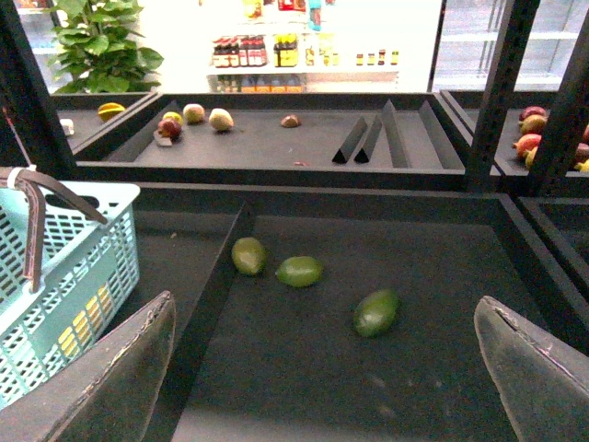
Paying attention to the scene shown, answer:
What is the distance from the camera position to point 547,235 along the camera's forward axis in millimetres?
667

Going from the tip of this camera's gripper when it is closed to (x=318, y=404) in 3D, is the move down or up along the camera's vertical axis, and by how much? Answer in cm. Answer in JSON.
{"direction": "down", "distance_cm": 22.0}

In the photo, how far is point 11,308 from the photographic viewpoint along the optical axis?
377 mm

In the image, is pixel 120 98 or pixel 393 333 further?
pixel 120 98

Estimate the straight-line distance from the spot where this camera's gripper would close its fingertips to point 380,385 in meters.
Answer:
0.47

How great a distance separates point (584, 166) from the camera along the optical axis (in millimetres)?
946

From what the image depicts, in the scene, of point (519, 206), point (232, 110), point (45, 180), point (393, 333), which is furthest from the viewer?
point (232, 110)

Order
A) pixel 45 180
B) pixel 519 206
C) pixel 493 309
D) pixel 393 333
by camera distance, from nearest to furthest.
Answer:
1. pixel 493 309
2. pixel 45 180
3. pixel 393 333
4. pixel 519 206

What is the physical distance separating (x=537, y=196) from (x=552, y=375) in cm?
89.4

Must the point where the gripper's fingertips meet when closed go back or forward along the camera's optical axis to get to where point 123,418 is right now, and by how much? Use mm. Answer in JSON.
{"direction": "back", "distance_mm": 25}

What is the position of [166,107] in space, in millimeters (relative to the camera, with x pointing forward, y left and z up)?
(1584, 558, 513)

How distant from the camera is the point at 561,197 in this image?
82.2 centimetres

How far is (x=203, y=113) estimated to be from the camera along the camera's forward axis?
59.49 inches

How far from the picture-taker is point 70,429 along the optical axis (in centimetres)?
6.0

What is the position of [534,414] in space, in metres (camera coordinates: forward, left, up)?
(0.079, -0.052, -0.041)

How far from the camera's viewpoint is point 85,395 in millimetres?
64

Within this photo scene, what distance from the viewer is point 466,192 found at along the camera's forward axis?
0.83 meters

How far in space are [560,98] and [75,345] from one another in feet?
3.14

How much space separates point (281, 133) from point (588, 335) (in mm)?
1090

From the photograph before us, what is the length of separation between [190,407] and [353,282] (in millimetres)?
345

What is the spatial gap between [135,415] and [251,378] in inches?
19.04

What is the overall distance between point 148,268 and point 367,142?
804 mm

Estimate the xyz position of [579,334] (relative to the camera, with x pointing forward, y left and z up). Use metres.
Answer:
(0.515, -0.404, -0.155)

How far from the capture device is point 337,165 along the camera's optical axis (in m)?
1.12

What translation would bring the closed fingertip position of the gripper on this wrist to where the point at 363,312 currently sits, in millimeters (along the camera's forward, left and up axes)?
(472, -99, -114)

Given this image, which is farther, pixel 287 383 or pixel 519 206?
pixel 519 206

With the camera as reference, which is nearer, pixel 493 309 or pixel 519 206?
pixel 493 309
